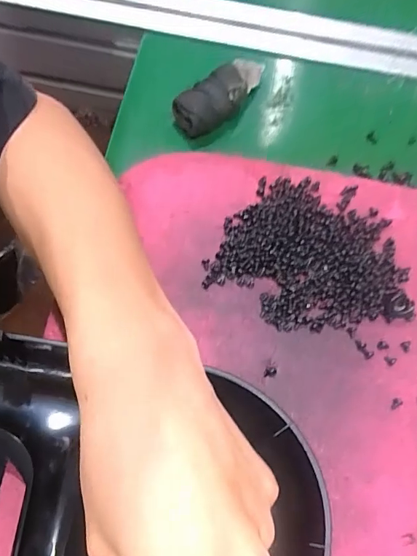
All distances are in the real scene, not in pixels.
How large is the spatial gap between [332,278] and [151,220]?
11.7 cm

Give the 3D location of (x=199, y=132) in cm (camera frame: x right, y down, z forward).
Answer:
(-1.0, -9.2, 33.1)

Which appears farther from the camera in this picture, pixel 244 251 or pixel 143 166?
pixel 143 166

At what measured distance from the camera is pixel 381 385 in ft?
0.84

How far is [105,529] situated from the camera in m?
0.13

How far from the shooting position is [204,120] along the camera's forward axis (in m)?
0.33

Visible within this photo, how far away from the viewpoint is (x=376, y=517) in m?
0.22

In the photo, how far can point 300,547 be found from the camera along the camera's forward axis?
200 millimetres

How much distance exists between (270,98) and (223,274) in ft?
0.47

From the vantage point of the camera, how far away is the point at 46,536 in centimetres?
19.1

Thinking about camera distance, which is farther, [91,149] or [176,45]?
[176,45]

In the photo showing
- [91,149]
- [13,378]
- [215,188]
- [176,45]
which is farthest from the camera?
[176,45]

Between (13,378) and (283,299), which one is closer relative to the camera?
(13,378)

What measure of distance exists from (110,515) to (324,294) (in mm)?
188

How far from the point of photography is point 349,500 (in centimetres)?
22.3

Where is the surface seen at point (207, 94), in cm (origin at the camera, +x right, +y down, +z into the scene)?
(-0.5, -11.3, 32.5)

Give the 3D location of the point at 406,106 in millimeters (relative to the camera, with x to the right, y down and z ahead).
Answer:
(129, -106, 350)

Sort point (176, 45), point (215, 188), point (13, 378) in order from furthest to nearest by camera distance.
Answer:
point (176, 45) → point (215, 188) → point (13, 378)

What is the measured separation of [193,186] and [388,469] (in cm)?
20.8

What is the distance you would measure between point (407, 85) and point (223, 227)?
171mm

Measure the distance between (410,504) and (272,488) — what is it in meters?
0.11

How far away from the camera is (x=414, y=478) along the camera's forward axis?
0.766 ft

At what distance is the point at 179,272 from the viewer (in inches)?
10.63
